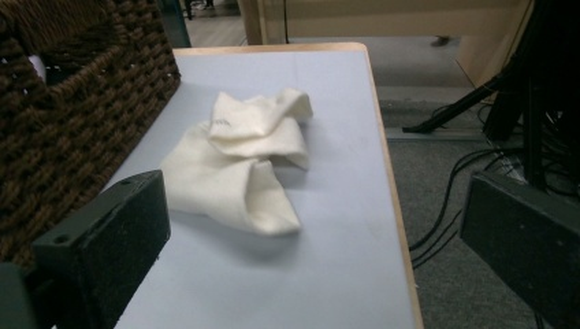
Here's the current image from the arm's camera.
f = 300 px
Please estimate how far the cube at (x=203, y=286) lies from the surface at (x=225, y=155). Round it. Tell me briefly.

I can't answer that: there isn't a cube in the photo.

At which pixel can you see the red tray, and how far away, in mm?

There isn't a red tray in this view.

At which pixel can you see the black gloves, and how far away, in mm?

I can't tell, because I don't see any black gloves.

